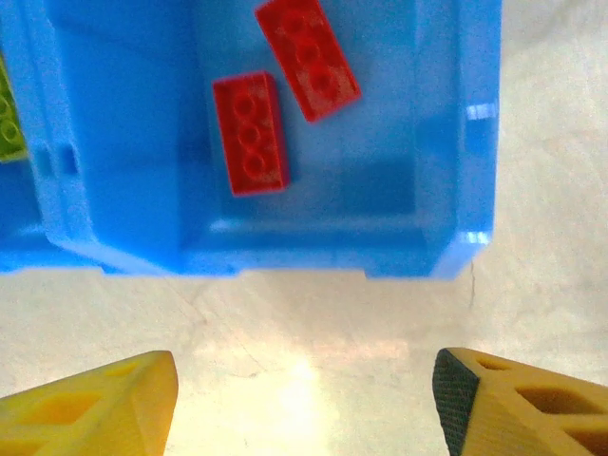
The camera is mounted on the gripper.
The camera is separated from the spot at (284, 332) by 263 millimeters.
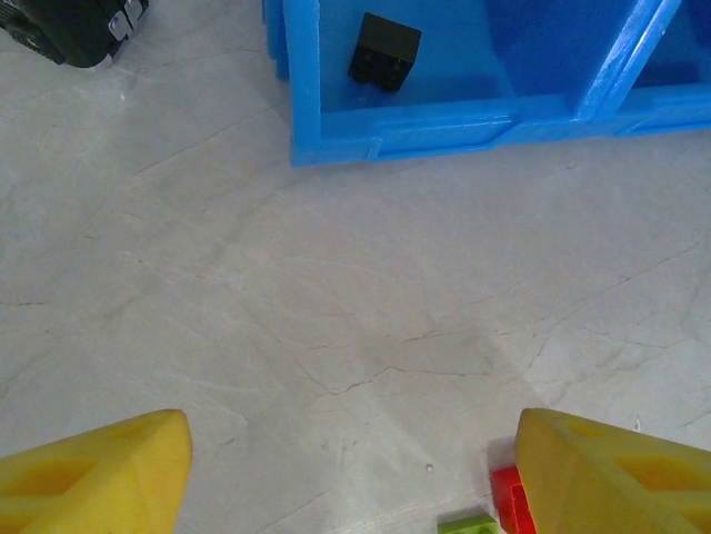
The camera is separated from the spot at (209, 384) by 230 millimeters.
